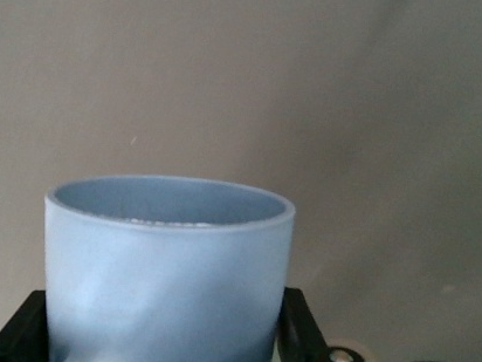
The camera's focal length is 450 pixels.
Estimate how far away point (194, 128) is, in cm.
59.0
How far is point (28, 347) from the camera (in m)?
0.129
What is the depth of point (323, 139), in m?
0.573
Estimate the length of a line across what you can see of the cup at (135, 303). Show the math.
Physical size ≈ 6.9 cm
Endpoints: (47, 303), (280, 303)
Size in pixels = 280 − 47 = 233 px
